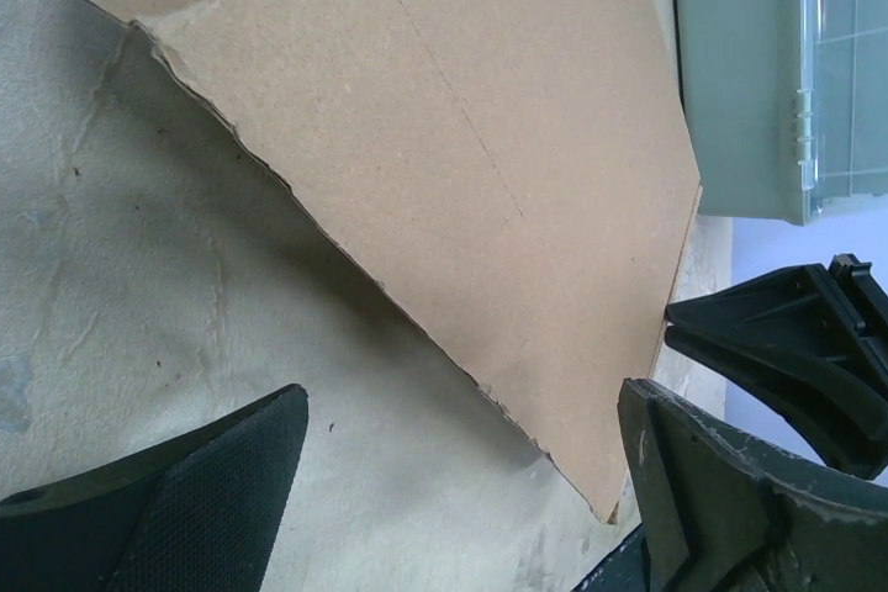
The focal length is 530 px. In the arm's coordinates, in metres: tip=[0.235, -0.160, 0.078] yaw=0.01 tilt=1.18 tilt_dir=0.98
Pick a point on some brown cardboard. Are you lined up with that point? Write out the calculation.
Brown cardboard: pixel (463, 123)
Going straight down, the gripper lands at: (318, 370)
Gap right in the picture ≈ 0.003 m
Gap up in the picture ≈ 0.076 m
Picture right, in the arm's axes = (cos(yaw), sin(yaw)) = (cos(0.01), sin(0.01)) = (1.000, 0.010)
Picture up, in the arm's axes = (-sin(yaw), cos(yaw)) = (-0.010, 1.000)
Move = gap right × picture right + gap up × picture up = 0.003 × (1.000, 0.010) + 0.076 × (-0.010, 1.000) = (0.002, 0.076) m
New position = tip + move = (0.235, -0.160) + (0.002, 0.076) = (0.237, -0.084) m
Distance to move = √(0.002² + 0.076²) = 0.076 m
Lined up (within 0.02 m)? 0.076 ≥ 0.02, so no
